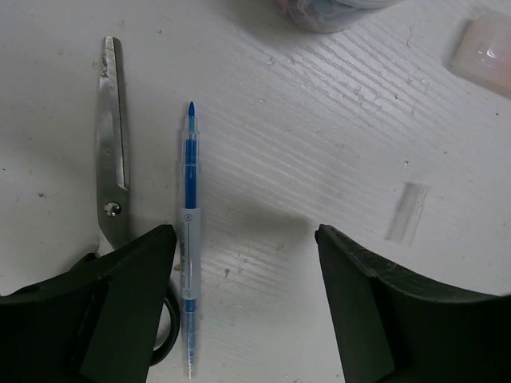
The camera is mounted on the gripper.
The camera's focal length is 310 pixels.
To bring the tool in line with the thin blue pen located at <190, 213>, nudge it left.
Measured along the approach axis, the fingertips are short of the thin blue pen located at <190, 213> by 0.006m.
